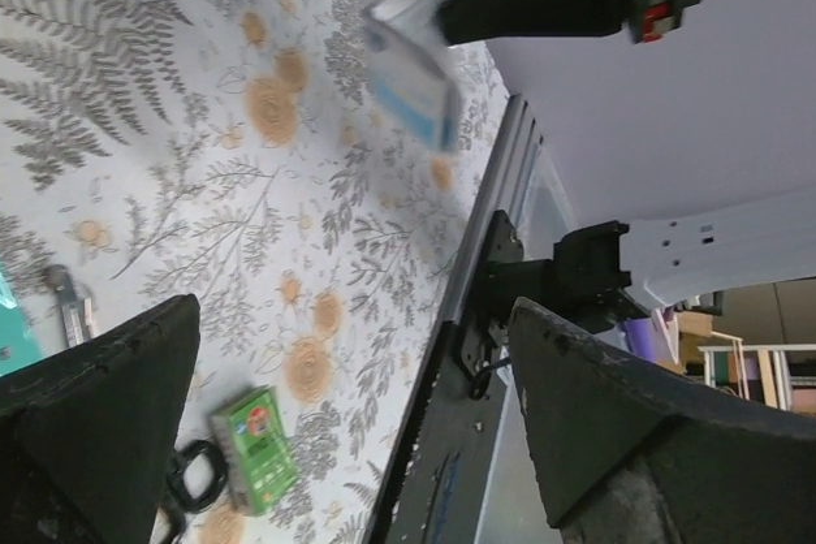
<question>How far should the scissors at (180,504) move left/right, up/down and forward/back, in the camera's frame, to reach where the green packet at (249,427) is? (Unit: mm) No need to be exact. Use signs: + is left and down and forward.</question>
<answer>(-30, -30, 24)</answer>
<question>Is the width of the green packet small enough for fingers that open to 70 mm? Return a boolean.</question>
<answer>true</answer>
